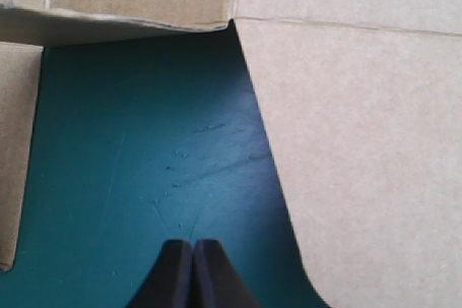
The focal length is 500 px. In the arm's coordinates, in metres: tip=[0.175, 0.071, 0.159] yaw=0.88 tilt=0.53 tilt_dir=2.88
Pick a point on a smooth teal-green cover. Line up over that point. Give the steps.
Smooth teal-green cover: at (149, 149)
Going straight down, the gripper lands at: (242, 245)
Gap right in the image ≈ -0.043 m
Gap up in the image ≈ 0.042 m
Image right, in the arm's axes = (cos(yaw), sin(yaw)) = (cos(0.88), sin(0.88)) = (0.637, 0.771)
Image up, in the arm's axes = (-sin(yaw), cos(yaw)) = (-0.771, 0.637)
Move = gap right · image right + gap up · image up = -0.043 · (0.637, 0.771) + 0.042 · (-0.771, 0.637) = (-0.060, -0.006) m
Goal = tip + move = (0.175, 0.071) + (-0.060, -0.006) = (0.115, 0.065) m
Length of the move = √((-0.060)² + (-0.006)²) = 0.060 m
Already lined up (within 0.02 m)? 0.060 ≥ 0.02, so no
